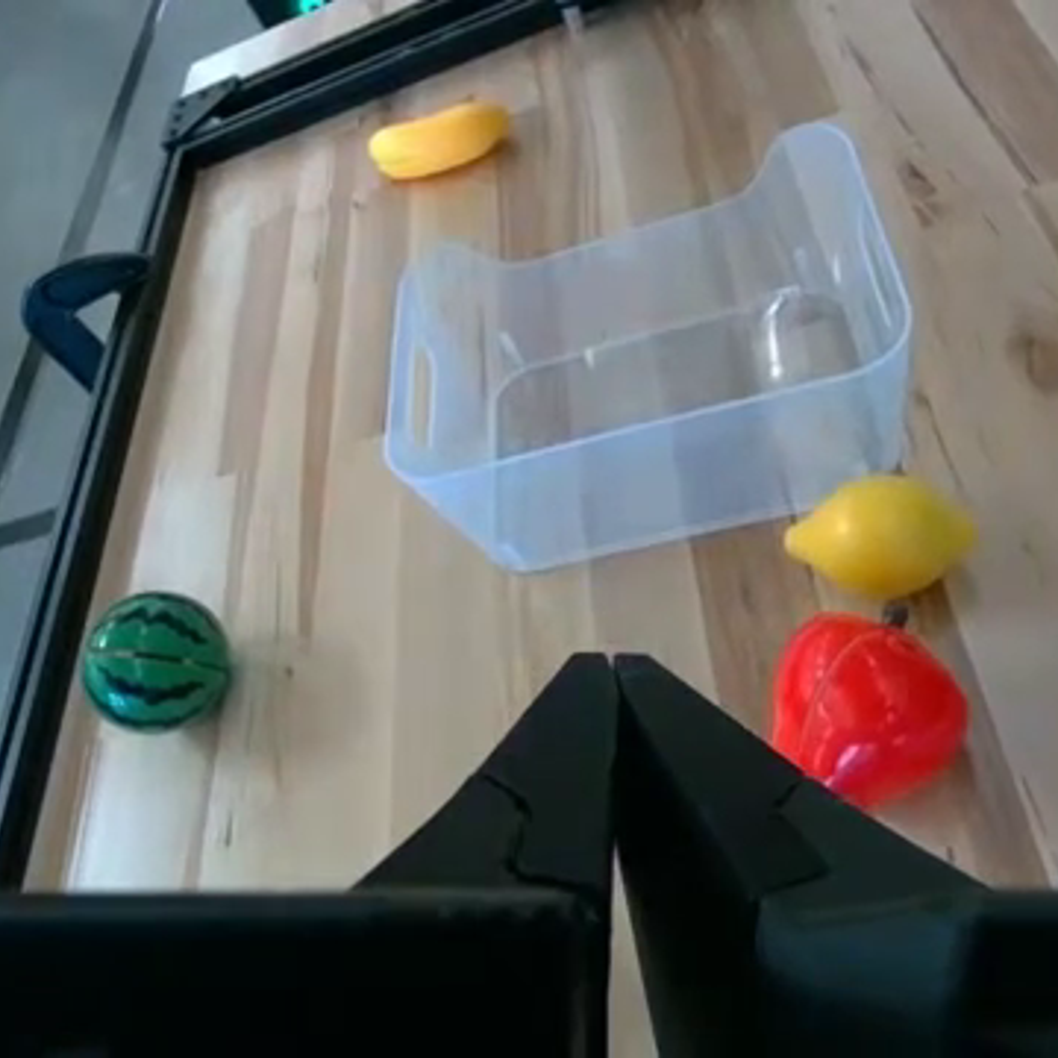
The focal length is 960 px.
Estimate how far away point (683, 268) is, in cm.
48.1
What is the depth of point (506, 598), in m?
0.410
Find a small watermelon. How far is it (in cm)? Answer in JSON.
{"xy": [157, 659], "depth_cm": 40.1}
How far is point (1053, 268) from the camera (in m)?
0.400
